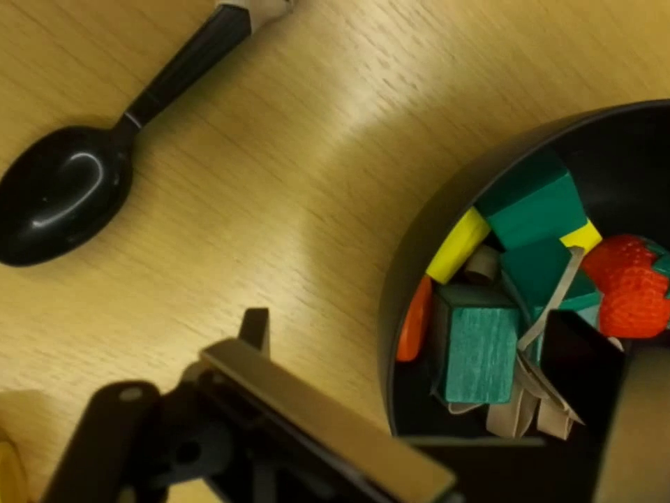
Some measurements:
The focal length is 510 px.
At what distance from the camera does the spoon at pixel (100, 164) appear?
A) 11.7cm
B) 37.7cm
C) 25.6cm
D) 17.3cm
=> D
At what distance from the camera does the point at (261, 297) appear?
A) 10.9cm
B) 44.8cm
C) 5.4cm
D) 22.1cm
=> D
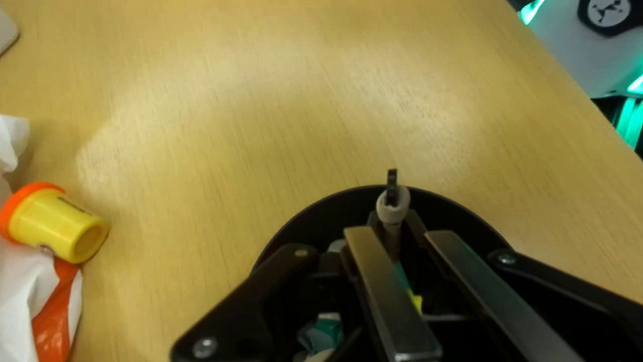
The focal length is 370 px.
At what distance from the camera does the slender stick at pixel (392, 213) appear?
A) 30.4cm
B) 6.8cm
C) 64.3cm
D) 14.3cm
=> D
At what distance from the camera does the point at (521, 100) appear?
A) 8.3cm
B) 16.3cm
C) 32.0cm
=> C
